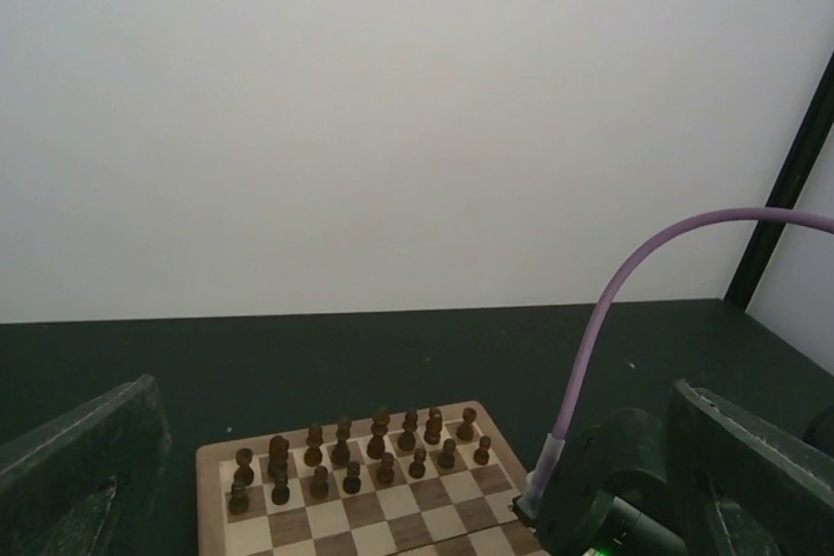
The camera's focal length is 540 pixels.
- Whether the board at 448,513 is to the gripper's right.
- yes
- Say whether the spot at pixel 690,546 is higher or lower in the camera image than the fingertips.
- The spot at pixel 690,546 is lower in the camera image.
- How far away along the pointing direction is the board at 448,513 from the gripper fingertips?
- Still 9.3 in.
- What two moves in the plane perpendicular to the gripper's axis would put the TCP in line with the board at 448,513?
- It's 1.0 in right and 13.5 in down.
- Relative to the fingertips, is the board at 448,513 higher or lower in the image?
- The board at 448,513 is lower in the image.
